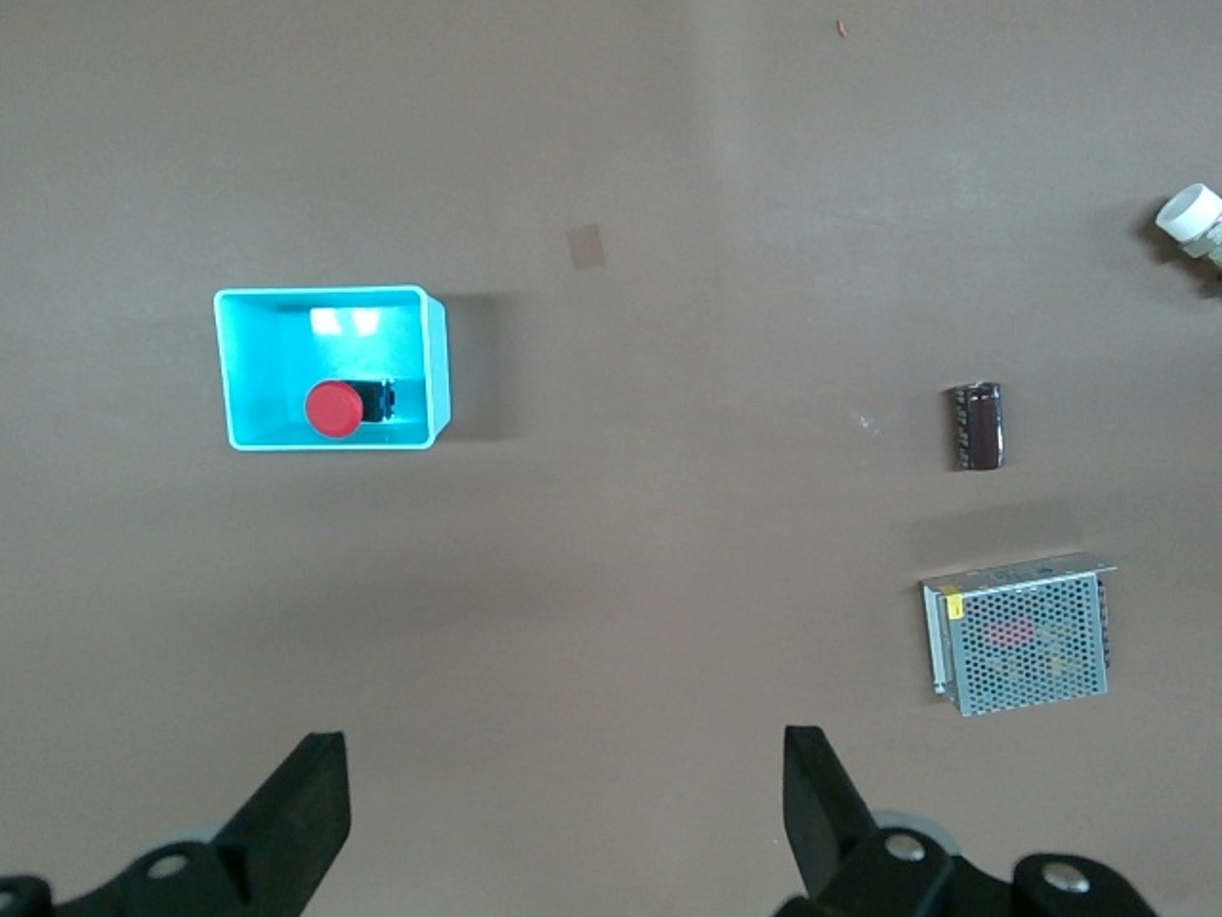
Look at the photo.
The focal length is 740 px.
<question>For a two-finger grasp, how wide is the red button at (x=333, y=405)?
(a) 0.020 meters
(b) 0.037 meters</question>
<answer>b</answer>
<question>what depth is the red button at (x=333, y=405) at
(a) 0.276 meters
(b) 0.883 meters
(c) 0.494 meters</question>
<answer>c</answer>
